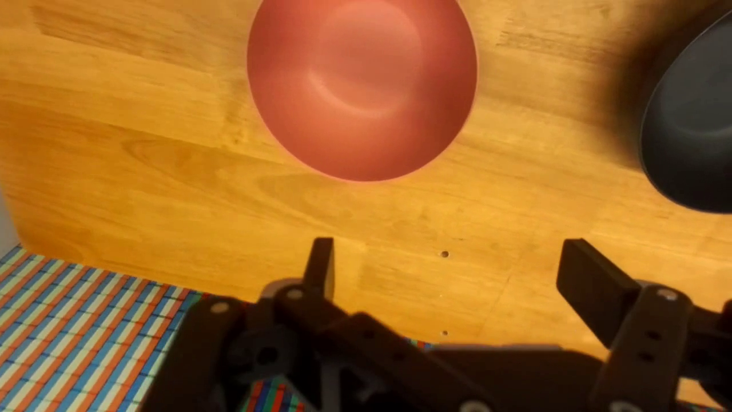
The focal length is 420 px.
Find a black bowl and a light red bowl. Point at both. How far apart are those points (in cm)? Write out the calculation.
Black bowl: pixel (687, 102), depth: about 34.6 cm
Light red bowl: pixel (362, 64), depth: about 36.0 cm
Gap in the image plane: about 27.1 cm
Depth gap = 36.0 - 34.6 = 1.4 cm
Distance = sqrt(gap in the image plane^2 + depth gap^2) = sqrt(27.1^2 + 1.4^2) = 27.1 cm
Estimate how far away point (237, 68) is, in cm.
37.7
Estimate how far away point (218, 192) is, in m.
0.458
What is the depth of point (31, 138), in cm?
44.6
